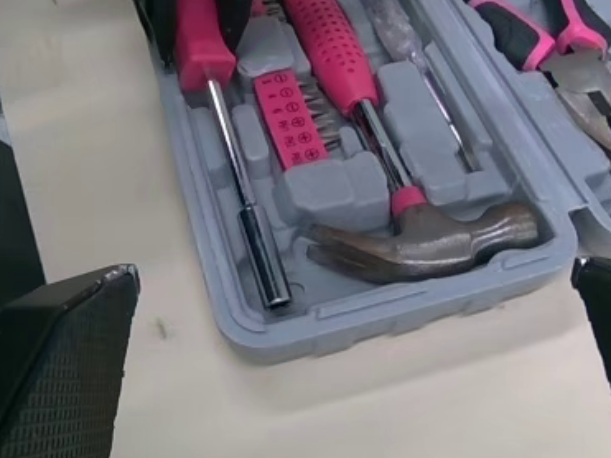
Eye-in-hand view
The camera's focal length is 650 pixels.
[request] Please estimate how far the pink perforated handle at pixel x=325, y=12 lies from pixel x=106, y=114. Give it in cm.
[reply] 10 centimeters
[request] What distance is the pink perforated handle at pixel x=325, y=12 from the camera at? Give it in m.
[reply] 0.27 meters
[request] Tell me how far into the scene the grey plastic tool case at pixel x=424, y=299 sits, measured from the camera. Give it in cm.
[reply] 20 centimeters
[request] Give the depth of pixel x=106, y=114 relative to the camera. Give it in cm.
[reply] 26 centimeters
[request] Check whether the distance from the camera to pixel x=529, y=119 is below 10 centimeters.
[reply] No
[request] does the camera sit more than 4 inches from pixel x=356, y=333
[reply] Yes
